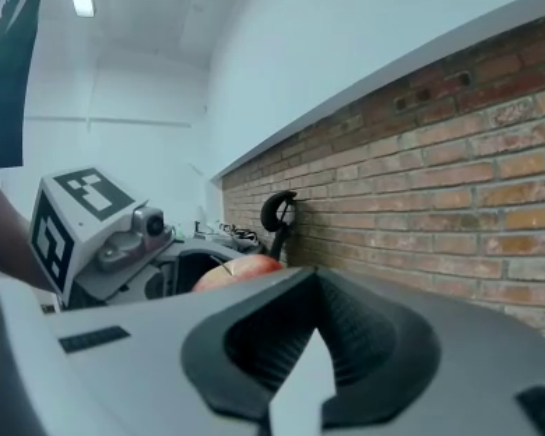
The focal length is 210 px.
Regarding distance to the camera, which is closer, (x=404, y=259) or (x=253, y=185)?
(x=404, y=259)

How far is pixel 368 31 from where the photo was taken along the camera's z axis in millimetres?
356

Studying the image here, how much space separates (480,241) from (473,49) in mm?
452

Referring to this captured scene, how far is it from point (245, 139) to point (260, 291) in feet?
3.975

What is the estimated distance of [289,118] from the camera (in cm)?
73.1

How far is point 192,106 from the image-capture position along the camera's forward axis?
230.8 cm

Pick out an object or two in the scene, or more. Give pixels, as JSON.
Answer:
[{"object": "apple", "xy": [242, 270]}]

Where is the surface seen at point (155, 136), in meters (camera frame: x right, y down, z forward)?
(-1.312, -0.819, 2.179)

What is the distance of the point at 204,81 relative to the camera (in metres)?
2.331

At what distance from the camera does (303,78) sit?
24.51 inches

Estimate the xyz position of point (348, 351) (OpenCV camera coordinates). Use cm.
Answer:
(3.0, 6.1, 8.7)

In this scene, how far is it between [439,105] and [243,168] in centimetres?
146.1

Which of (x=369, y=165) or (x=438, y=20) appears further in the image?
(x=369, y=165)

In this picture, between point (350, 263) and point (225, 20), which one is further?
point (225, 20)

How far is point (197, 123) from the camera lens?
235.1 centimetres

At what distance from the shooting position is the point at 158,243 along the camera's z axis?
7.37 inches

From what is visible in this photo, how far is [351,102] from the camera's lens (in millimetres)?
610

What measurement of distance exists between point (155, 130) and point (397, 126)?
8.062ft
